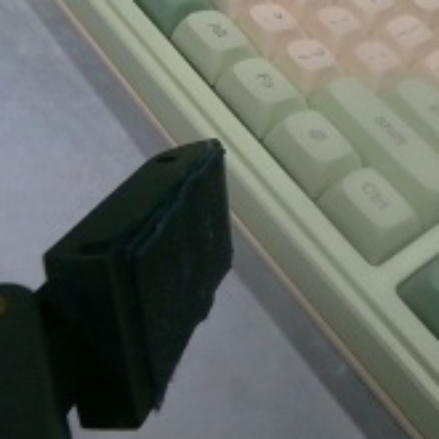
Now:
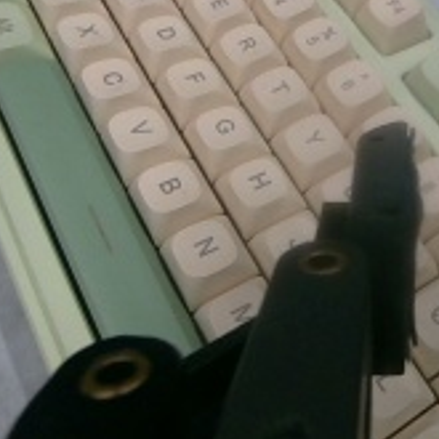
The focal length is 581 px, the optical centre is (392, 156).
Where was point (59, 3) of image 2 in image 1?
out of view
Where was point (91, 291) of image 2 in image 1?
out of view
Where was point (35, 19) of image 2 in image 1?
out of view
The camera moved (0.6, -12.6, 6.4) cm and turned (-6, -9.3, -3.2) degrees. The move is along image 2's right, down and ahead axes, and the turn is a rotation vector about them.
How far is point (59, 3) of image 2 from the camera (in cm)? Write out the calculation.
Match in image 1: out of view, so can't triangulate
Depth ≈ 16.4 cm
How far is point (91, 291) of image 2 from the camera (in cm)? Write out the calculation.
Match in image 1: out of view, so can't triangulate
Depth ≈ 12.5 cm
